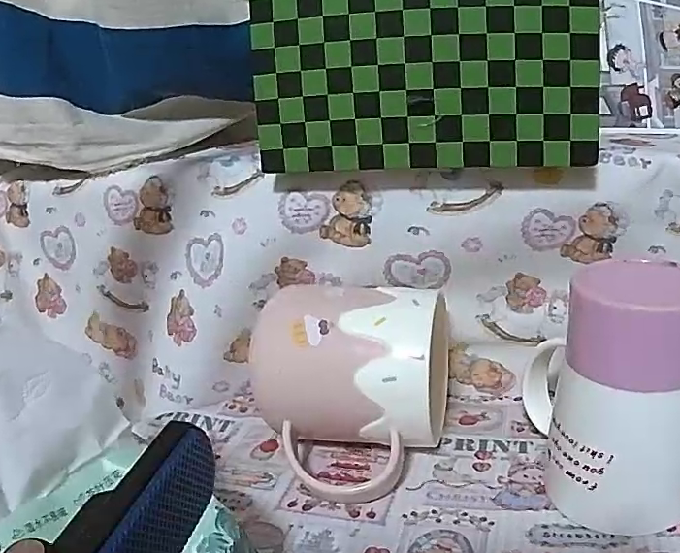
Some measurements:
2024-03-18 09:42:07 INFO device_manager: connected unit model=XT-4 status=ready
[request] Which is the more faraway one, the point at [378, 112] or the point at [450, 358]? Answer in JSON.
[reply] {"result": "point at [450, 358]"}
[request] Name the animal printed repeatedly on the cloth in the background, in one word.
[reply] Bear
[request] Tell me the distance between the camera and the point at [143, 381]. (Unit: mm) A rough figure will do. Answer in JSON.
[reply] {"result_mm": 397}
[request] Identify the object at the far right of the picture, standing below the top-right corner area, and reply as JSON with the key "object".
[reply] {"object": "mug"}
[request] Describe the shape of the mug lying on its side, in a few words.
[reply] A cylinder with a curved handle
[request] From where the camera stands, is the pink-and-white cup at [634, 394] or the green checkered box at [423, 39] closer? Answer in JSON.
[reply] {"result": "pink-and-white cup"}
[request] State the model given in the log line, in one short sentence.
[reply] The model is XT-4.
